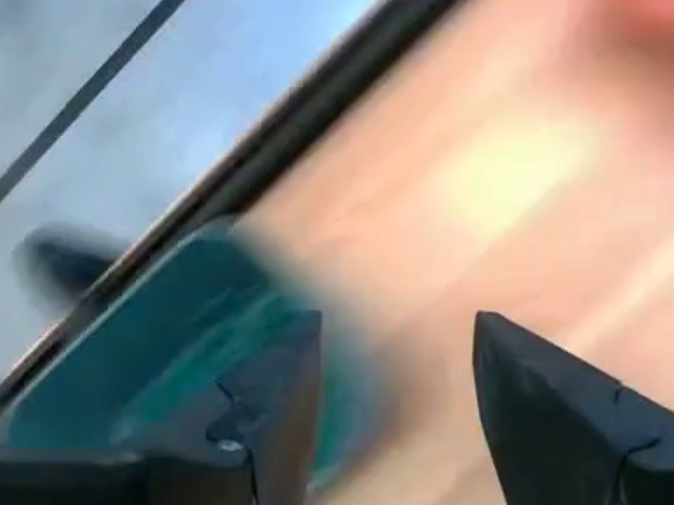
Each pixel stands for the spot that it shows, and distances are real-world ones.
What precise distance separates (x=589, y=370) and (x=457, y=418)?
0.150 metres

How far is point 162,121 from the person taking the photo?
1432 mm

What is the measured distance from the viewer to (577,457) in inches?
2.66

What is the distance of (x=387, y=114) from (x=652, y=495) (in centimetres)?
22.6

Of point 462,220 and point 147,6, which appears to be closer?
point 462,220

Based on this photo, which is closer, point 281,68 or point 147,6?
point 281,68

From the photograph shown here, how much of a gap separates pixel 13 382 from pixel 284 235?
18.7cm

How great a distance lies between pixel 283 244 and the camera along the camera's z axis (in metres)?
0.269

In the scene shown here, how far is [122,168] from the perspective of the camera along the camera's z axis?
1442 mm

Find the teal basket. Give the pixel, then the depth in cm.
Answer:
[164,363], 25.8 cm

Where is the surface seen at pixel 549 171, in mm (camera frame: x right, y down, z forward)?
(87, -33, 229)

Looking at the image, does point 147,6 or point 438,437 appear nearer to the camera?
point 438,437

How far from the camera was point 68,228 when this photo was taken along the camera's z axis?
1.457m

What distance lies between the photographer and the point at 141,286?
22.6cm

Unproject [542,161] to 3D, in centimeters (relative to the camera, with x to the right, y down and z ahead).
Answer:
(8.5, -3.8, 23.1)

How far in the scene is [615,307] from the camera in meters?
0.208

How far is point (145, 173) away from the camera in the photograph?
141.0 centimetres

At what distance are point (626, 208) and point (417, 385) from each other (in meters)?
0.108
